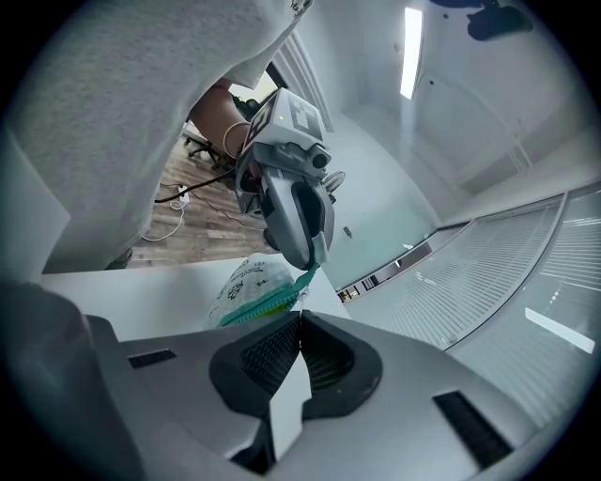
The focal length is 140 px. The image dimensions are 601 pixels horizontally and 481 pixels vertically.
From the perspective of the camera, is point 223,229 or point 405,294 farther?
point 223,229

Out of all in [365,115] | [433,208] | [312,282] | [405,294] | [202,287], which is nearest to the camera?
[202,287]

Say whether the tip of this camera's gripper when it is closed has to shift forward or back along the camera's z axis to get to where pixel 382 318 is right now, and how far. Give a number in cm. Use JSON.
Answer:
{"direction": "forward", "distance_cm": 68.4}

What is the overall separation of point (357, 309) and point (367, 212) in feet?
5.314

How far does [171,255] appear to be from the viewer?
83.0 centimetres

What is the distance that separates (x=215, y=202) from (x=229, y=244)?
584 mm

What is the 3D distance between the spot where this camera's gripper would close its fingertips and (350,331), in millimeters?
49

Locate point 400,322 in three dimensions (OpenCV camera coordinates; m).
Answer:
(0.548, 0.449, 0.638)

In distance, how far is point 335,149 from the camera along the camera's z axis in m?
2.454

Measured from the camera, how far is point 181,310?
149mm

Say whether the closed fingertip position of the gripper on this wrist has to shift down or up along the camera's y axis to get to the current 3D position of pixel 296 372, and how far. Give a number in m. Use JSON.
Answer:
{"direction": "down", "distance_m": 0.216}

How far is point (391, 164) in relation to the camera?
2.071 metres

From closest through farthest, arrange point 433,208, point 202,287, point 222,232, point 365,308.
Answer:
1. point 202,287
2. point 365,308
3. point 222,232
4. point 433,208

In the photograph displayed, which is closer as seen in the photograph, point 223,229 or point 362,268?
point 223,229

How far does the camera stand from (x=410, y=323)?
0.574 meters

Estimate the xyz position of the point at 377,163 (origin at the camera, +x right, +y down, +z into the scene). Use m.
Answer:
(1.336, -1.376, 2.154)

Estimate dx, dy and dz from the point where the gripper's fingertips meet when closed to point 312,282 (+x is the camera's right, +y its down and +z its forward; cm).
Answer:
(4.8, 10.9, 45.4)

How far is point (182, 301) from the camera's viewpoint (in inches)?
6.19

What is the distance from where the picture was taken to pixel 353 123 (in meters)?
2.331

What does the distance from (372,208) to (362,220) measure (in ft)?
0.849

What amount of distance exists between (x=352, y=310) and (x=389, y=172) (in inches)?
89.56

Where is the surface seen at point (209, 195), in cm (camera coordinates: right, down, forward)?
(-109.2, -54.8, 147.7)

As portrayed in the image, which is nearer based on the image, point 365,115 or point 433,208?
point 433,208

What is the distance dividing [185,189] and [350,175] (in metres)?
2.454

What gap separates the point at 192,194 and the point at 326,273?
2257 millimetres

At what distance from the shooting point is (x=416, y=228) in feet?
6.249

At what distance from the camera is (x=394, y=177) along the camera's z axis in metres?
2.046
